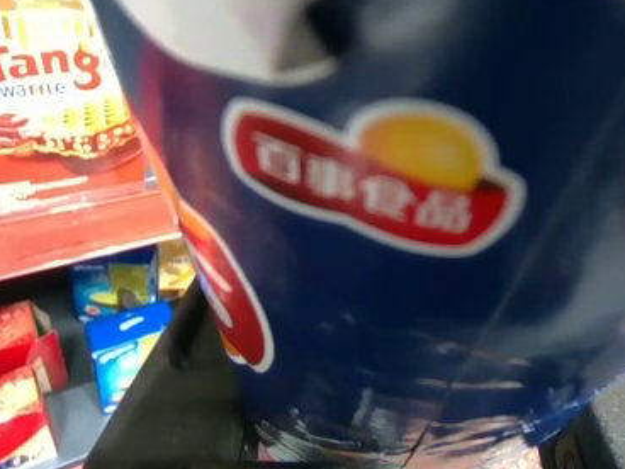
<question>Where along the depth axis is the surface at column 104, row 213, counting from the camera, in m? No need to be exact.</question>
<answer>around 0.39 m</answer>
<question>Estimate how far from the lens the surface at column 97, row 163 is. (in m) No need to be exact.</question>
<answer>around 0.37 m</answer>
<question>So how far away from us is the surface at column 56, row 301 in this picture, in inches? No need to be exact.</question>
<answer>around 30 in</answer>
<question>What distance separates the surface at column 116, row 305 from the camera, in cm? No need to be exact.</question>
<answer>around 74 cm</answer>
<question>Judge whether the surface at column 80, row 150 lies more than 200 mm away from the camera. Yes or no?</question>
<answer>yes</answer>
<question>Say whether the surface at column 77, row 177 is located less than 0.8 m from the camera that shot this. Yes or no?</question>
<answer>yes</answer>
